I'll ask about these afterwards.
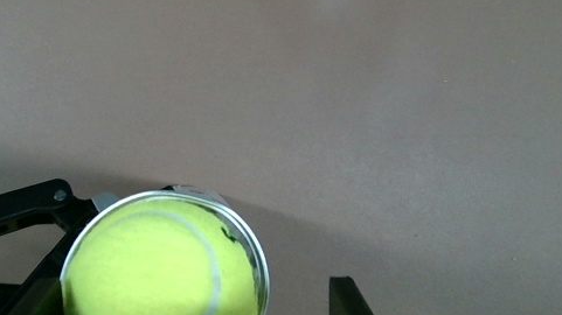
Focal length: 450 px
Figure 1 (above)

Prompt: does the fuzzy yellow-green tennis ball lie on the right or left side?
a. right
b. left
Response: b. left

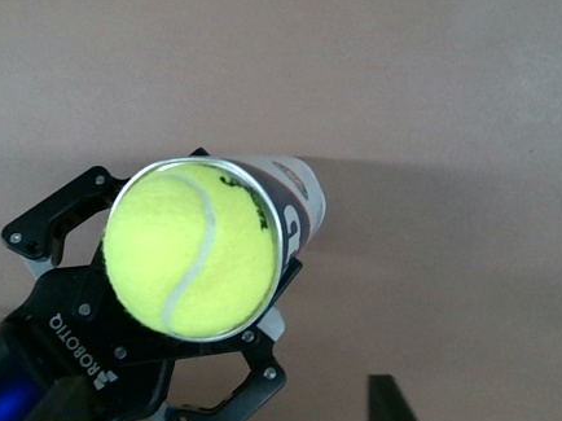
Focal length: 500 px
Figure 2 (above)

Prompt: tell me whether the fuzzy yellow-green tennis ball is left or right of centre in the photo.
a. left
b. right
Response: a. left

